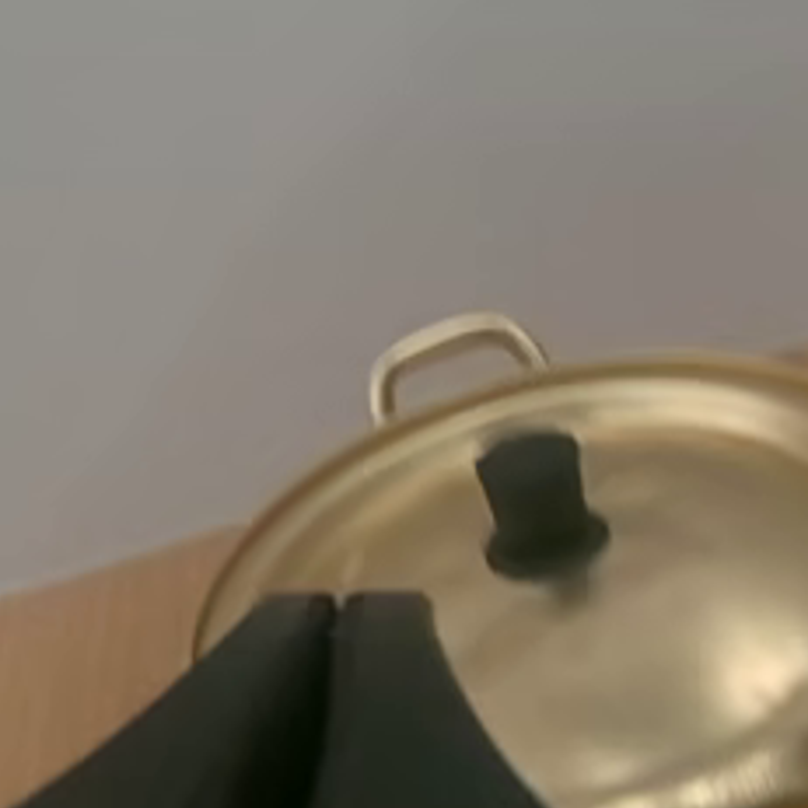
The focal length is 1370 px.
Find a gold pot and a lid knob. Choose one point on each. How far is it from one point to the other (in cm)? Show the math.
Gold pot: at (680, 564), depth: about 28.4 cm
Lid knob: at (550, 533), depth: about 28.9 cm
Difference across the image: about 2.7 cm
Depth difference = 28.9 - 28.4 = 0.5 cm
Straight-line distance = sqrt(difference across the image^2 + depth difference^2) = sqrt(2.7^2 + 0.5^2) = 2.7 cm
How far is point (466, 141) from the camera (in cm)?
47.3
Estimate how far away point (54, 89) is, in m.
0.437
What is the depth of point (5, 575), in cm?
49.6
